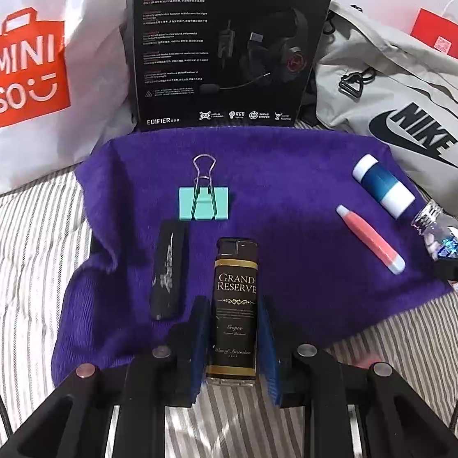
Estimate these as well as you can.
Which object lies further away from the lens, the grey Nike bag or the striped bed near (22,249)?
the grey Nike bag

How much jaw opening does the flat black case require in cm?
~2.1 cm

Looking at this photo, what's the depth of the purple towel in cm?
~25.2 cm

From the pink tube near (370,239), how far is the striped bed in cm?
~33.1 cm

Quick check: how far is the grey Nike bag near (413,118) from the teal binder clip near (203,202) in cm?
~27.9 cm

